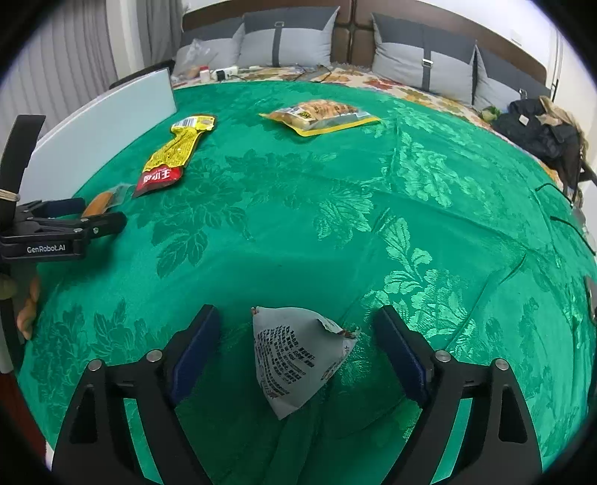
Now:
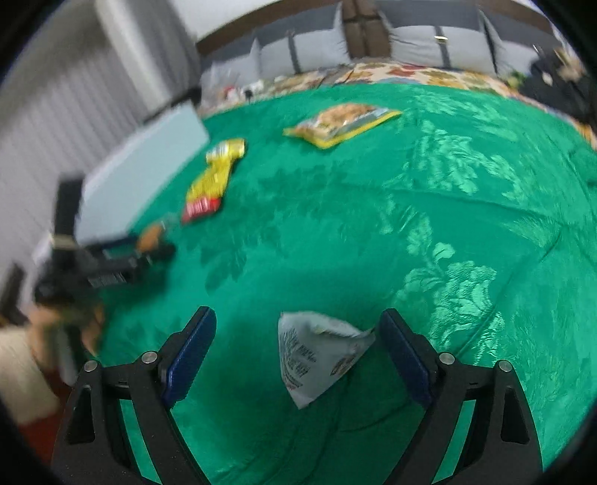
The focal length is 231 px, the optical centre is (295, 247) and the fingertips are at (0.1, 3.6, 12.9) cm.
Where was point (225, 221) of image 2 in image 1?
[185, 196]
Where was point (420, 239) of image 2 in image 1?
[399, 242]
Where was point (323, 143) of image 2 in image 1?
[301, 132]
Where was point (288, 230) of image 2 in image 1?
[257, 216]
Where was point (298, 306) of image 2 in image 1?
[267, 299]
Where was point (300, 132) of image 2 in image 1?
[279, 117]
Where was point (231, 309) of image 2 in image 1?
[186, 298]
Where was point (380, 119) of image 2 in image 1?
[359, 121]
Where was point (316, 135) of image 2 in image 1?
[295, 124]
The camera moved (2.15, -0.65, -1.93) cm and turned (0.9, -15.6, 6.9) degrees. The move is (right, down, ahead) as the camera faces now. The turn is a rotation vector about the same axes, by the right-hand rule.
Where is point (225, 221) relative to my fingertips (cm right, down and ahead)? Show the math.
Same point in image 1: (185, 196)
Lens distortion: too large to triangulate
Depth by eye ~ 22.6 cm
Right of the camera ~ -7.1 cm
Down from the camera ~ -2.7 cm
Offset = (right, down, depth) - fingertips = (-7.1, -2.7, 22.6) - (0.1, 3.6, 12.9) = (-7.2, -6.3, 9.7) cm
Between the fingers? no
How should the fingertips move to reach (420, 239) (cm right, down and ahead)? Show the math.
Same point in image 1: (399, 242)
Lens distortion: too large to triangulate
Depth by eye ~ 14.4 cm
Right of the camera ~ 8.7 cm
Down from the camera ~ -0.5 cm
Offset = (right, down, depth) - fingertips = (8.7, -0.5, 14.4) - (0.1, 3.6, 12.9) = (8.6, -4.1, 1.5) cm
Between the fingers? no
